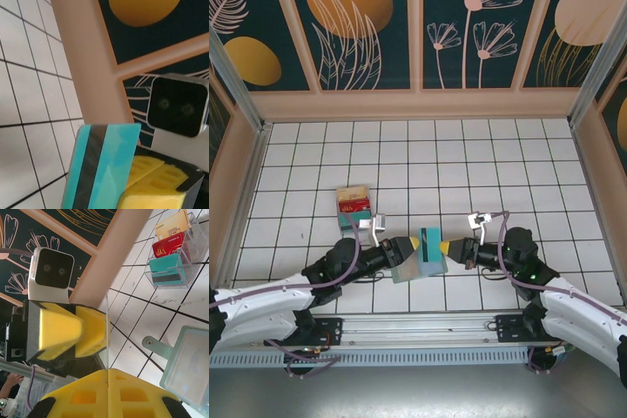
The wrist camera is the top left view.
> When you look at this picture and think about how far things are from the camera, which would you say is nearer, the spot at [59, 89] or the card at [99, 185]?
That's the card at [99, 185].
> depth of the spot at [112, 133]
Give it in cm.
About 11.5 cm from the camera.
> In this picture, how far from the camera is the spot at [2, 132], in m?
I'd say 0.345 m.
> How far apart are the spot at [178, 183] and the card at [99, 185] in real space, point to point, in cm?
Close to 6.8 cm.
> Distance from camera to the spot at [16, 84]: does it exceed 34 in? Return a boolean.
false
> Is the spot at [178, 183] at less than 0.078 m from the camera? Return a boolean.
false
